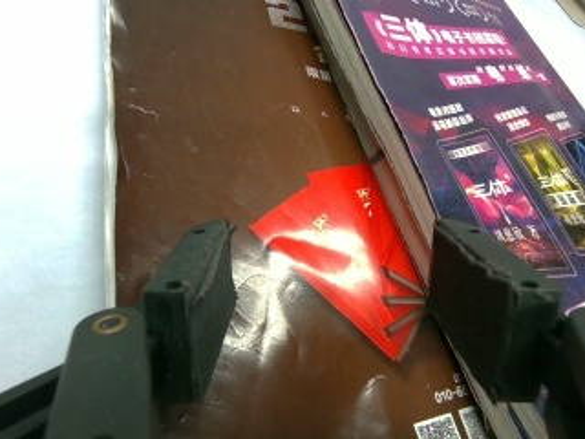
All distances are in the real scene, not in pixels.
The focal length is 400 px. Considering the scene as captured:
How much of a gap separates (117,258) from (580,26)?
1.563ft

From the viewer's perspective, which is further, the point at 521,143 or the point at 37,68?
the point at 521,143

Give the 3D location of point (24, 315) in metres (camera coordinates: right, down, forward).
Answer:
(-0.063, 0.023, 0.094)

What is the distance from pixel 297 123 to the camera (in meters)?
0.154

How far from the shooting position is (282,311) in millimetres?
116

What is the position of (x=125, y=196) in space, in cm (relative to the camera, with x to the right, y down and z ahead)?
(-4.7, -0.6, 11.3)

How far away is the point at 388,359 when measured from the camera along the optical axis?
0.402ft

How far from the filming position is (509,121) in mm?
190

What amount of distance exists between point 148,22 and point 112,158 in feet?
0.212

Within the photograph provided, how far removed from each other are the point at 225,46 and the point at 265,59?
0.017 m

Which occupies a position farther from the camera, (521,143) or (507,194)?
(521,143)

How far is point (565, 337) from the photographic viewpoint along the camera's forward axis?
0.210ft

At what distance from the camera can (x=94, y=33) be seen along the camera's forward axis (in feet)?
0.462

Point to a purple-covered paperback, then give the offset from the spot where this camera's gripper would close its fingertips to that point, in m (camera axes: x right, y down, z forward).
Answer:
(498, 172), offset (0.075, -0.027, 0.052)

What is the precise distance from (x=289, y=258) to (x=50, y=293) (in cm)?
6.5

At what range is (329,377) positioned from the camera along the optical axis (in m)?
0.113

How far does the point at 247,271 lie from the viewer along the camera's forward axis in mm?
118

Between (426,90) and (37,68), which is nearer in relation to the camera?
(37,68)
